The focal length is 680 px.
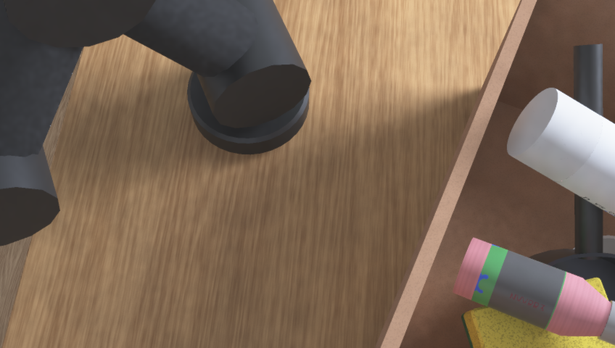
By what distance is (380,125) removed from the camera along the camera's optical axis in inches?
30.49

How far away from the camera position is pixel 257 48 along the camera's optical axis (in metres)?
0.638

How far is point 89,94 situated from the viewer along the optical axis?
31.10 inches

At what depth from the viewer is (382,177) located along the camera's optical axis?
2.452ft

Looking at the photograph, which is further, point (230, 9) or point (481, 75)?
point (481, 75)

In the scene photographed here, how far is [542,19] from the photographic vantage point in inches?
25.43

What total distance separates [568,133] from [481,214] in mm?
244

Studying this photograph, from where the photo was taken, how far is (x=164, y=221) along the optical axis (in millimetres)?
725

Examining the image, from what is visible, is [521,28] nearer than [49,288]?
Yes

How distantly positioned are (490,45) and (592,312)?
41.9 centimetres

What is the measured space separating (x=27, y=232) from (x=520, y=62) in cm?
51.0

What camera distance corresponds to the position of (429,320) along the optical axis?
2.229 feet

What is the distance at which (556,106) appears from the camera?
1.622 ft

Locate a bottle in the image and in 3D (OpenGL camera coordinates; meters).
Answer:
[534,293], at (0.165, -0.086, -0.495)

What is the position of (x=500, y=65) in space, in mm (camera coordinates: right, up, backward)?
(155, 87, -548)

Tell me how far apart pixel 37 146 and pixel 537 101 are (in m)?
0.405

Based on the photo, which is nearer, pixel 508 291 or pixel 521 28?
pixel 508 291

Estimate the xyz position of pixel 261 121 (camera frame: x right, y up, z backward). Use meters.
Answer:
(-0.048, 0.055, -0.715)
